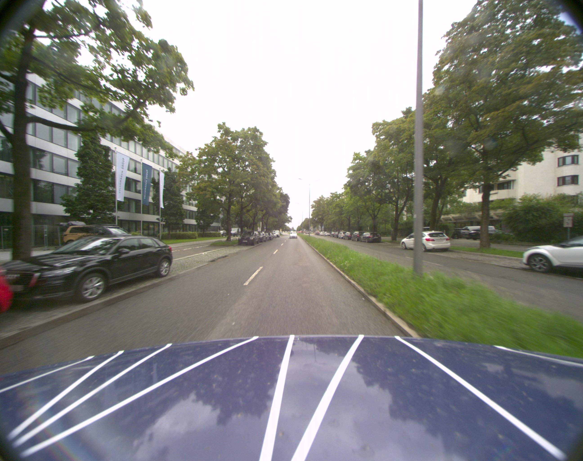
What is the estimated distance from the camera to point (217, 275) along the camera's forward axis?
8.21 metres

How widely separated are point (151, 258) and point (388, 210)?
47081mm

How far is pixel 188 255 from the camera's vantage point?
1403 cm

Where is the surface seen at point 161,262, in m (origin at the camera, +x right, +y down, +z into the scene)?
(-4.73, 1.06, 7.38)

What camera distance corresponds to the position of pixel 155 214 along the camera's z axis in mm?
37351

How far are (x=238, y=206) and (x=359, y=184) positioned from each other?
17.5 m

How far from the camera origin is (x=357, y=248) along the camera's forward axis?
18.3m

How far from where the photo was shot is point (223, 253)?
16.0m

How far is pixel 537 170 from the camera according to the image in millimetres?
30286

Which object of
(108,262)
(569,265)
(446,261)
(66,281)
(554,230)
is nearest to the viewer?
(66,281)

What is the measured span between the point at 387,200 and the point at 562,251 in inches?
779

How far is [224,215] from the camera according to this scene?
78.1 m

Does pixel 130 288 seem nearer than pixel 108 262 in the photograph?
No

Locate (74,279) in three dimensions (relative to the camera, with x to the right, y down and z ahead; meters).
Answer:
(-4.75, 1.00, 4.45)

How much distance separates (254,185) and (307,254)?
1202 centimetres

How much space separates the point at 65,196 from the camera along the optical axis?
19.6 meters

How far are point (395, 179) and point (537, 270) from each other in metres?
22.7

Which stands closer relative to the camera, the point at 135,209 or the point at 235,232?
the point at 135,209

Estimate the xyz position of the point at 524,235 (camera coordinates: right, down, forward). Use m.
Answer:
(20.77, 0.21, 18.36)

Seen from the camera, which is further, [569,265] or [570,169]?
[570,169]

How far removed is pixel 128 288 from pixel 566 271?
48.6 feet

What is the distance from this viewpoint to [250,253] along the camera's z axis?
52.7 feet

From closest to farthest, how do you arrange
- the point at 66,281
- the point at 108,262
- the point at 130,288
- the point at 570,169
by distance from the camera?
the point at 66,281 → the point at 108,262 → the point at 130,288 → the point at 570,169
